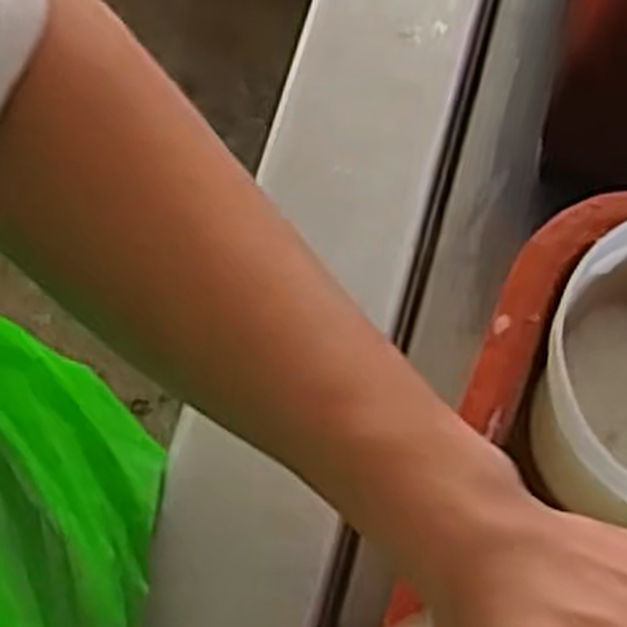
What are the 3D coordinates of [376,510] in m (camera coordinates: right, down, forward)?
(0.021, 0.065, 0.364)

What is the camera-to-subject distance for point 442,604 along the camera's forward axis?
1.177 feet

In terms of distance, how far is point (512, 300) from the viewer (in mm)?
540

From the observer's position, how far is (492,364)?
0.529m

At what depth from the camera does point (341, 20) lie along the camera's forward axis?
709 millimetres

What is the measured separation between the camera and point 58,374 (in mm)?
515

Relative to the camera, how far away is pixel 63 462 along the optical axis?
0.483 m

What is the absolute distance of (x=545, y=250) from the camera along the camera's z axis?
1.796 feet

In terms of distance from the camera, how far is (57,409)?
0.499m

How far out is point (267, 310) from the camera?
0.367m
